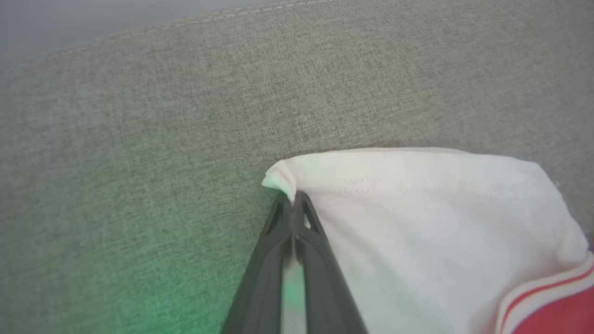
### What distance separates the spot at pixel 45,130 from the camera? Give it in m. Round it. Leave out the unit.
0.09

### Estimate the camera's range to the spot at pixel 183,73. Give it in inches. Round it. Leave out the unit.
4

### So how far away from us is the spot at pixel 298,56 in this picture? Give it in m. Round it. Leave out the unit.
0.11

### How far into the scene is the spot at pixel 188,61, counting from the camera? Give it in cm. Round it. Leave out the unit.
11

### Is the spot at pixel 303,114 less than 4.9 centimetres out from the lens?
no

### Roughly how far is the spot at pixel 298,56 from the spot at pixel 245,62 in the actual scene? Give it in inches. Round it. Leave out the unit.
1

